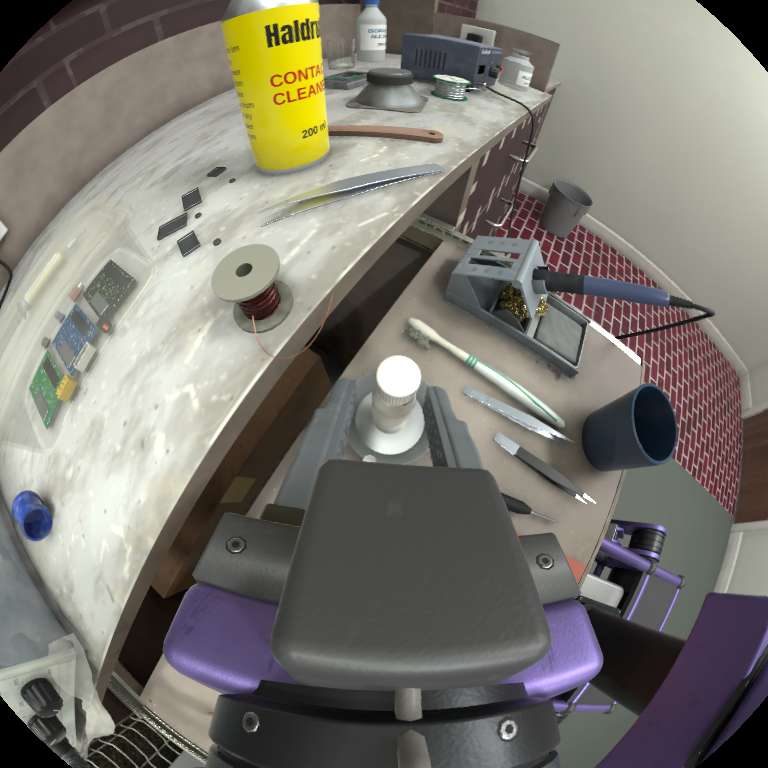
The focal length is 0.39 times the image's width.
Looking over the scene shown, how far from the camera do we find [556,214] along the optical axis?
3.986 feet

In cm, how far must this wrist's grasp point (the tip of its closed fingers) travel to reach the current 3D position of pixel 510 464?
14.3

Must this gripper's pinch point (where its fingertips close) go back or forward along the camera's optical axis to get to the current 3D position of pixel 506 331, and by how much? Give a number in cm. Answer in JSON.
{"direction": "forward", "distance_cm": 10.5}

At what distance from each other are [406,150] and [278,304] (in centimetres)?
18.4

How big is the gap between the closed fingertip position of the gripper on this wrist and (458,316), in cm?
15.7

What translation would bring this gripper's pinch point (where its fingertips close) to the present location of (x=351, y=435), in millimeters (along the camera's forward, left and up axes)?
(64, 29, -34)

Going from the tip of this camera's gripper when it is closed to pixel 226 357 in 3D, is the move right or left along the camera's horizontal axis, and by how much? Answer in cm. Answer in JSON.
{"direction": "left", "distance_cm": 7.8}

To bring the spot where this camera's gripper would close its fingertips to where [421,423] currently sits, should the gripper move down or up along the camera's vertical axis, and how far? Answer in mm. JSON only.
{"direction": "down", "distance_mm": 26}

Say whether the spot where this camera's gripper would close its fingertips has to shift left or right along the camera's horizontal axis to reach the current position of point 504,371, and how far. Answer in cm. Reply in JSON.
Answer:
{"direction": "right", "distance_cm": 11.1}

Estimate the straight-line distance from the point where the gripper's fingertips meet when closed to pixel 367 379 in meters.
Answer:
0.080

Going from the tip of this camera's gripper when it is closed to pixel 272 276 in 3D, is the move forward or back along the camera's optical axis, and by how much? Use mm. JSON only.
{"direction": "back", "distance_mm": 59}

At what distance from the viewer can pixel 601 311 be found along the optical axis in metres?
1.167

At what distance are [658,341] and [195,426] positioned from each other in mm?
1912

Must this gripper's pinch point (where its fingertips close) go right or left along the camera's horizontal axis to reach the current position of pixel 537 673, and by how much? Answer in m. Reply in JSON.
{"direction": "right", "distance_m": 0.022}

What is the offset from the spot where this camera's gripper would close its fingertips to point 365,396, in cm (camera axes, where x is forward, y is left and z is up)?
(8.6, 1.9, -0.4)

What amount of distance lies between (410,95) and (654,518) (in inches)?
63.09

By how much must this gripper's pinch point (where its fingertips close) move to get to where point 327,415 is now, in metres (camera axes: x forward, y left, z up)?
(-0.044, 0.027, -0.007)

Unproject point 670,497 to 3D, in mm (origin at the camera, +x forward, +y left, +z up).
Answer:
(857, -1338, -530)

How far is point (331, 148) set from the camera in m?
0.196

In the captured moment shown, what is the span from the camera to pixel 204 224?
0.161 metres
